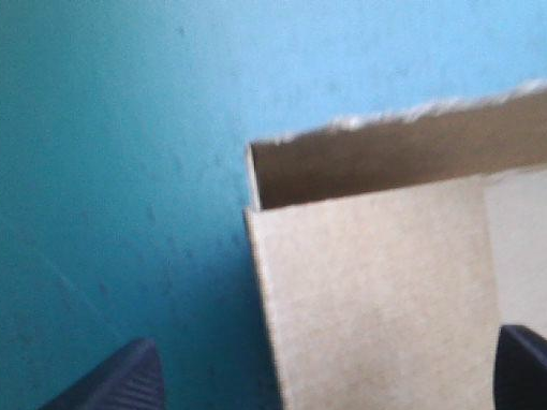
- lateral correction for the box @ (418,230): Right
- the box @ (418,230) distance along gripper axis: 6.2 centimetres
